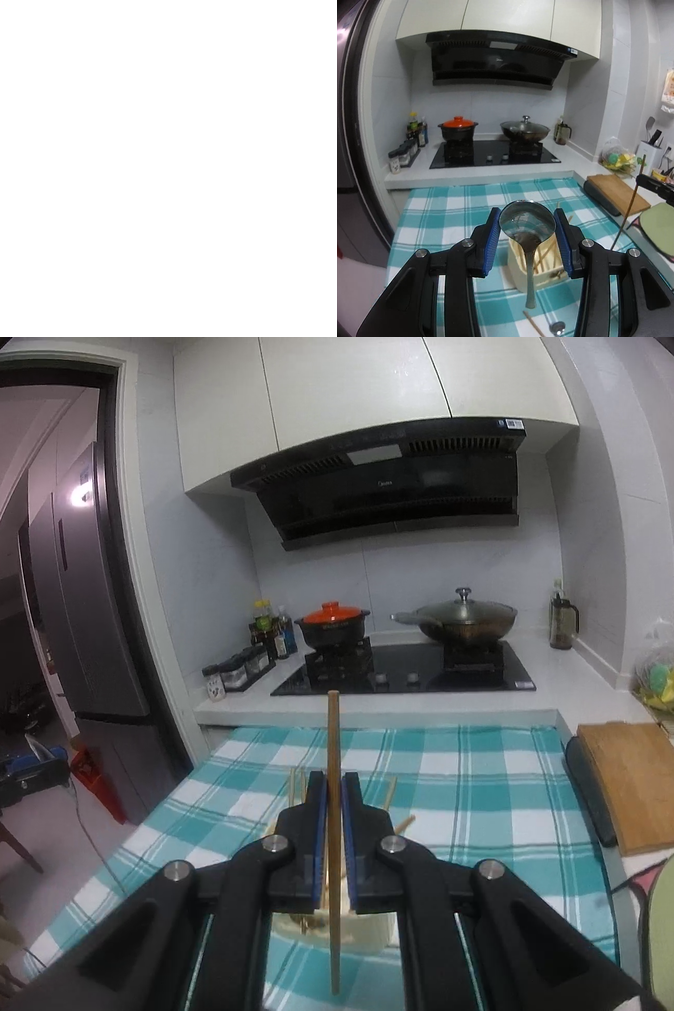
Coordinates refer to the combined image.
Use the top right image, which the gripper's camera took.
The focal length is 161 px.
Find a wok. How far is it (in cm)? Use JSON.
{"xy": [525, 131], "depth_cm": 89.0}
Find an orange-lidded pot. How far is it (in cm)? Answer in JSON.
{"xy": [457, 129], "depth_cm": 79.8}
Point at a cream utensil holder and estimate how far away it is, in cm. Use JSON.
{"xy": [519, 277], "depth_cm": 30.0}
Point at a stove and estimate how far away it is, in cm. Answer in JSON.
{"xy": [491, 155], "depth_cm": 85.1}
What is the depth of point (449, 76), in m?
0.828
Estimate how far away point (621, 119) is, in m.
0.940
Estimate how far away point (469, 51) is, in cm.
71.3
